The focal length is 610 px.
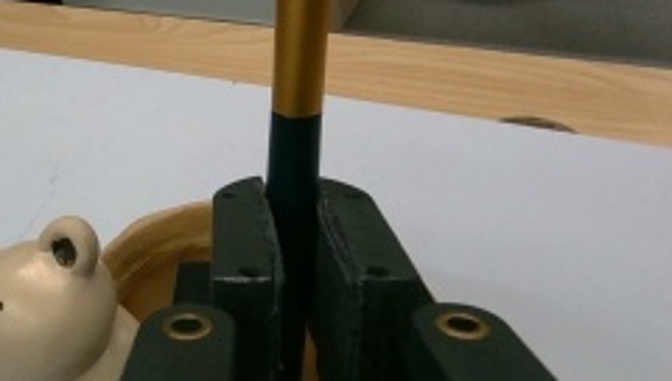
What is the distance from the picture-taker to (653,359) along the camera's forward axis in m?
0.197

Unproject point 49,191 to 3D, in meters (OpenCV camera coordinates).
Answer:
(-0.129, 0.001, 0.258)

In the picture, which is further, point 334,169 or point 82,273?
point 334,169

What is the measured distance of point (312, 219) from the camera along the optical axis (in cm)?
9.6

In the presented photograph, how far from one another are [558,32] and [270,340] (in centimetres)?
161.9

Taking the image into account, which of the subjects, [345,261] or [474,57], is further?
[474,57]

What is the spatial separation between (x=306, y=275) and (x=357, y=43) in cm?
30.5

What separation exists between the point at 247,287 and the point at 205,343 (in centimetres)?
1.1

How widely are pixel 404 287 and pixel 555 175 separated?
0.640ft

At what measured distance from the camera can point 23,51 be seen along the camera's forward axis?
1.174 feet

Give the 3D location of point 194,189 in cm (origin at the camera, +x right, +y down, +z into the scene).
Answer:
(-6.1, -0.1, 25.7)

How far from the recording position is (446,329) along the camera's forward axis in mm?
73

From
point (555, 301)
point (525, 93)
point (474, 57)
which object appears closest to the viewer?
point (555, 301)

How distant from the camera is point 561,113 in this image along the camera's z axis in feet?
1.057

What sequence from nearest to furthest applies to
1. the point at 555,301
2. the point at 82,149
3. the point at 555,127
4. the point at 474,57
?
the point at 555,301 → the point at 82,149 → the point at 555,127 → the point at 474,57

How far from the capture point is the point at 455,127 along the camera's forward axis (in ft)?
0.933

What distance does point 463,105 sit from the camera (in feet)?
1.080

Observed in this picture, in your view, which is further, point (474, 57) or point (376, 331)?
point (474, 57)

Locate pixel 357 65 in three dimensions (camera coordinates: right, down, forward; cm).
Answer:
(1.1, -7.2, 36.1)

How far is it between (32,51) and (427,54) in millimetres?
262

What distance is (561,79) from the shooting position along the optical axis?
1.129ft

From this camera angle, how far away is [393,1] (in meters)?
1.721

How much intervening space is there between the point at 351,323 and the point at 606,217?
7.39 inches
